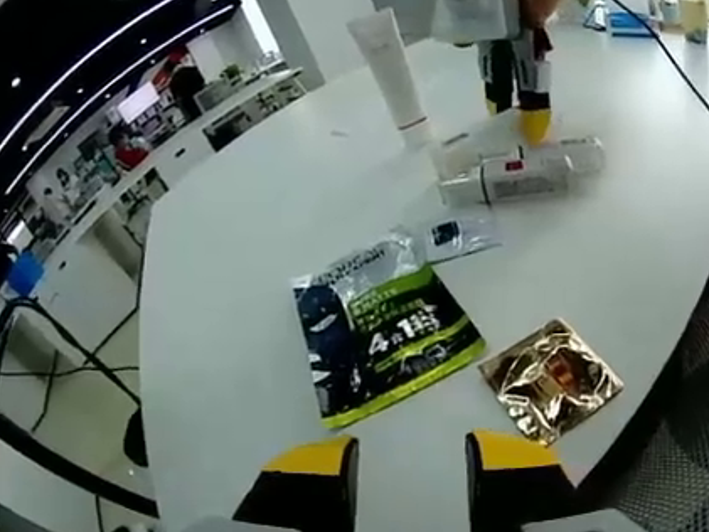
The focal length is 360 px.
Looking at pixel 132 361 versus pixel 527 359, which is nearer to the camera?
pixel 527 359

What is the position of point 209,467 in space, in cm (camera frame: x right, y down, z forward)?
(-11.8, 15.2, 22.8)

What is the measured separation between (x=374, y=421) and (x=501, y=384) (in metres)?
0.08

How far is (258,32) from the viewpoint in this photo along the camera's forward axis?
475.3 cm

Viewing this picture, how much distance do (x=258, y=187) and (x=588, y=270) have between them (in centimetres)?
52.2

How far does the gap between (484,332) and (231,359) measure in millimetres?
220

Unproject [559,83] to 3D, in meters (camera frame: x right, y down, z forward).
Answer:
(0.318, -0.301, 0.447)

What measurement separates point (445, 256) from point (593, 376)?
0.15 meters

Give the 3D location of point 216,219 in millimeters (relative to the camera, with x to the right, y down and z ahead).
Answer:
(-237, -78, 573)

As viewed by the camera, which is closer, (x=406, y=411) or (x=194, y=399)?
(x=406, y=411)

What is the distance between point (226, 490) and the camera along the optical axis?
0.681ft

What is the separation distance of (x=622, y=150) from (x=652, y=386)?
0.859 ft

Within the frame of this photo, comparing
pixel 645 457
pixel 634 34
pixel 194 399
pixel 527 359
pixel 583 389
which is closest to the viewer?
pixel 645 457

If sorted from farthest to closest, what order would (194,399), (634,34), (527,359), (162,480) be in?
(634,34), (194,399), (162,480), (527,359)

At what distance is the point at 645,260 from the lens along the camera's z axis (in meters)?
0.19

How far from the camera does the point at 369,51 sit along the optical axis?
0.36 meters

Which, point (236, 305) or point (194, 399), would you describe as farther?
point (236, 305)

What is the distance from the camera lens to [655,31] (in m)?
0.49

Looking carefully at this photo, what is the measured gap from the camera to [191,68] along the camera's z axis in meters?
3.39

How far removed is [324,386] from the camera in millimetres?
237

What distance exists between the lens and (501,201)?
11.63 inches

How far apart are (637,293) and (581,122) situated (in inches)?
10.66

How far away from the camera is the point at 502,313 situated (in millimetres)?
217
